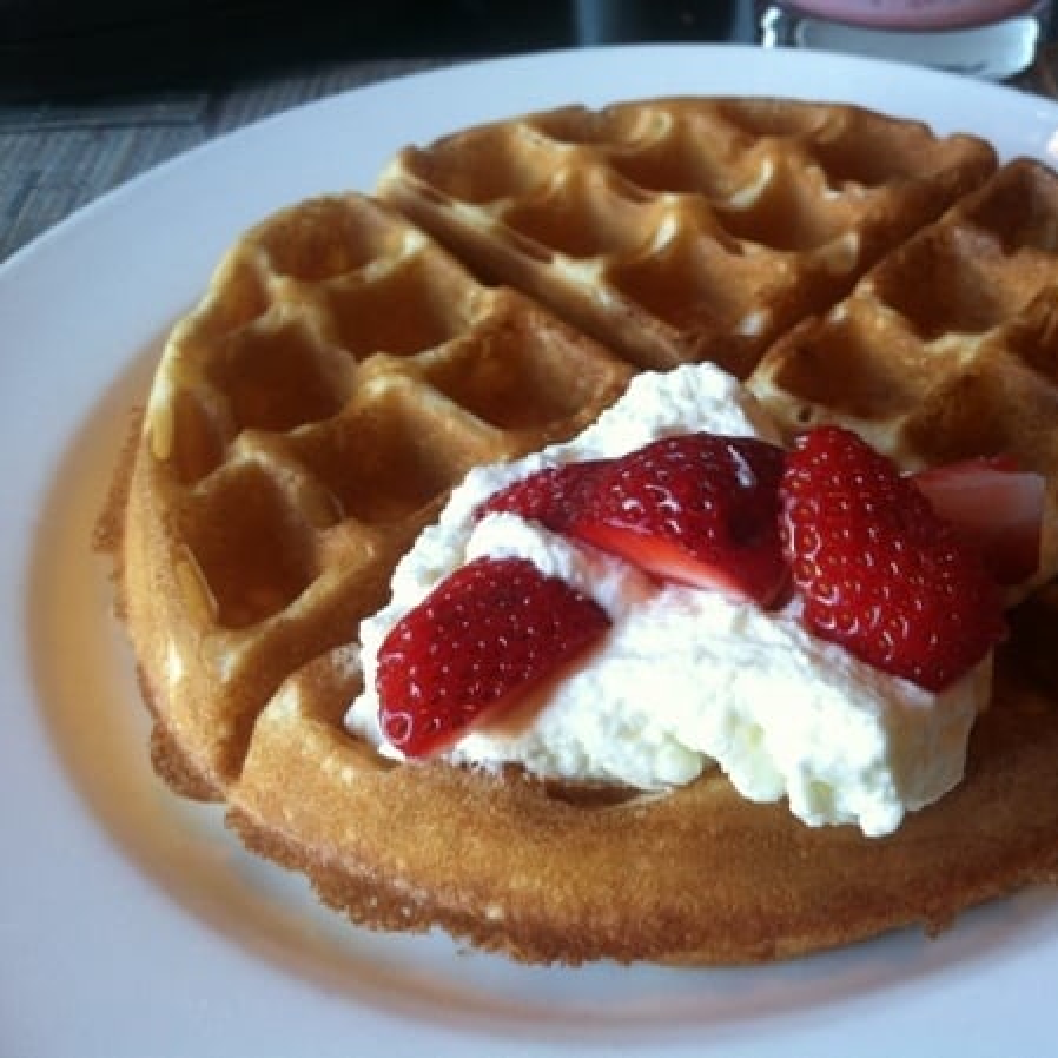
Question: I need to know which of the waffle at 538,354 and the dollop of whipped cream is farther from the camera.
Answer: the waffle

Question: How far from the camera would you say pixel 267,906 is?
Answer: roughly 346 millimeters

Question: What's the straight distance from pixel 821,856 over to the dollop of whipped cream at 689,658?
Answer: roughly 37 millimeters

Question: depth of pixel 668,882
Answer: roughly 333 millimeters

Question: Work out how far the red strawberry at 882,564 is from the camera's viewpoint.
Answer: roughly 321 millimeters

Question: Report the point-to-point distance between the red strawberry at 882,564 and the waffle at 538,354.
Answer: roughly 118 millimeters

